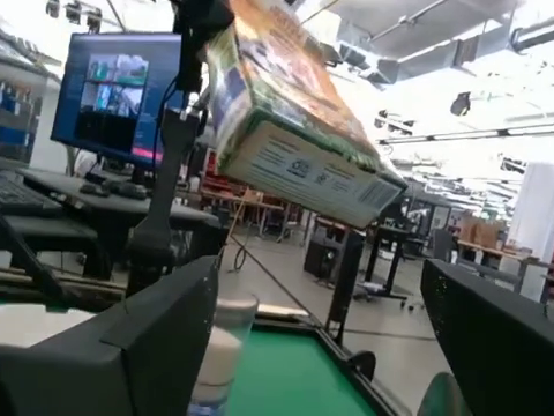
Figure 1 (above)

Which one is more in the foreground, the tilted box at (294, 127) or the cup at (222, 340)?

The tilted box

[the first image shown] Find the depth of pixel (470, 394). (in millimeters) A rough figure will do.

83 millimetres

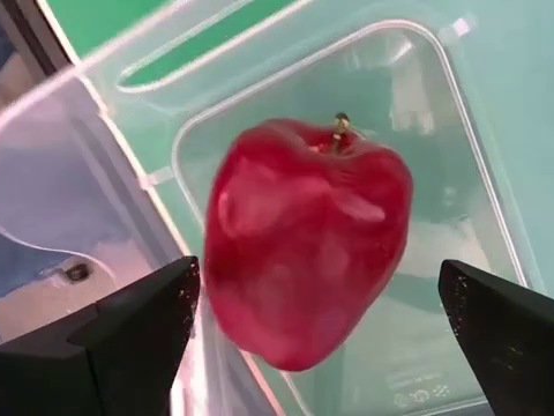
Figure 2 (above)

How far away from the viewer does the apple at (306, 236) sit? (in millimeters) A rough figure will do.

96 millimetres

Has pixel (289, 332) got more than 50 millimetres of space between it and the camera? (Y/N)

Y

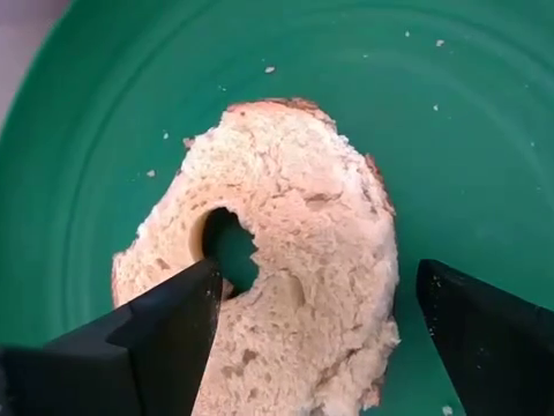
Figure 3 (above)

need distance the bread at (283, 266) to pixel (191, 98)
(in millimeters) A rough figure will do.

81 millimetres

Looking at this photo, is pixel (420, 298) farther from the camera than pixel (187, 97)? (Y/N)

N

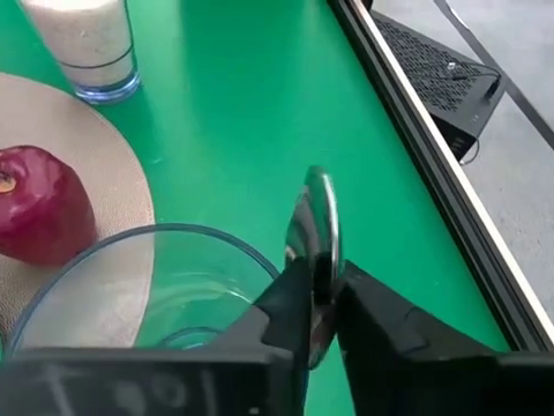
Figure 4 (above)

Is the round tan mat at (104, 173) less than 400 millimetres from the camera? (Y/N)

Y

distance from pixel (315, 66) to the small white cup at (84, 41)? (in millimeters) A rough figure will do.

221 millimetres

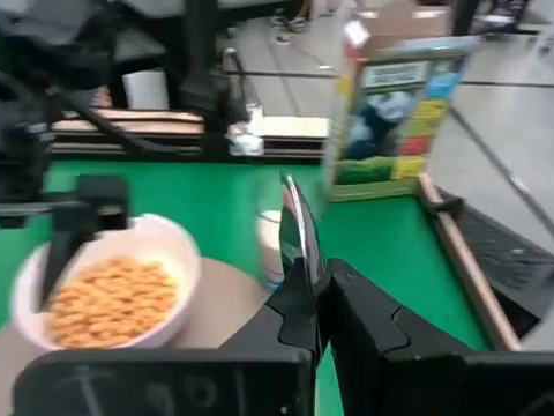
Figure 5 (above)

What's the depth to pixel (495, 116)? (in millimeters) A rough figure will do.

2796 millimetres

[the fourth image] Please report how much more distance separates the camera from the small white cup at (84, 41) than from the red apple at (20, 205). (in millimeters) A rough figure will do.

85 millimetres

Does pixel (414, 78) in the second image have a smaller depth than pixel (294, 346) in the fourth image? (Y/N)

N

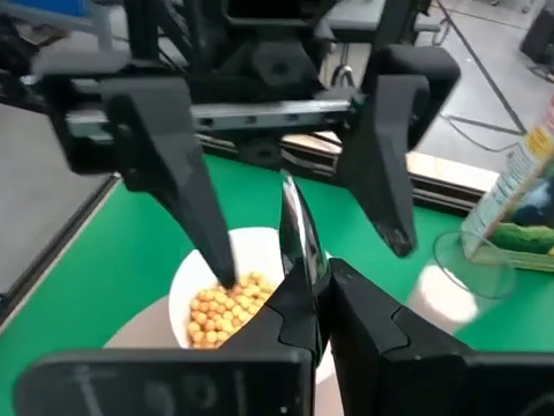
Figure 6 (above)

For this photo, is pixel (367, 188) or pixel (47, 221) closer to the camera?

Pixel (367, 188)

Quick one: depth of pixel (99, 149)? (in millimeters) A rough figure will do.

159 millimetres

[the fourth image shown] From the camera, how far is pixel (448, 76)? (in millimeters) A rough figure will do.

836 millimetres

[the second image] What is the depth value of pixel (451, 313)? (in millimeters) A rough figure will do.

98 millimetres

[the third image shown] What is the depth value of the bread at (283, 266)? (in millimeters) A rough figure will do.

97 millimetres

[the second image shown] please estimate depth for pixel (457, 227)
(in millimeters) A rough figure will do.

153 millimetres

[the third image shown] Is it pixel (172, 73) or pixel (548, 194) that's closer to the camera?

Pixel (548, 194)

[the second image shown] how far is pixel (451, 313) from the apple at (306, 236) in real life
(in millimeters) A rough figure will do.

44 millimetres

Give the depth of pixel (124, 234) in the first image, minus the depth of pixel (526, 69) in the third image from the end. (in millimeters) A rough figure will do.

-727 millimetres

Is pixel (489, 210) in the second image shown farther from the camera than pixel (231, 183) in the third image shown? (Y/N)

Y

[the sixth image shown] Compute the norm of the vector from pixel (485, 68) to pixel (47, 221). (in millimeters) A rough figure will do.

3631 millimetres

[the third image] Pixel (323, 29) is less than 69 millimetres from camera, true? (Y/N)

N

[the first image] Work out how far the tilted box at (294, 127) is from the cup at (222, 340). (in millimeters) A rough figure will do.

296 millimetres

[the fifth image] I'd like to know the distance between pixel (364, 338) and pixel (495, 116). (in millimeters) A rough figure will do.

3268 millimetres

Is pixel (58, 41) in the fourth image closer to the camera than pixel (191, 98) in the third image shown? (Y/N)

N

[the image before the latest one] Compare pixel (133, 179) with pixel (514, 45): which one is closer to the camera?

Pixel (133, 179)

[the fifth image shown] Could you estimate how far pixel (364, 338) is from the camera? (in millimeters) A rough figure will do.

66 millimetres

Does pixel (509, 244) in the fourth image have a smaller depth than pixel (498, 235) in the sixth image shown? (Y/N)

N

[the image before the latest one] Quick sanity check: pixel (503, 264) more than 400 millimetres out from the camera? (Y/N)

Y

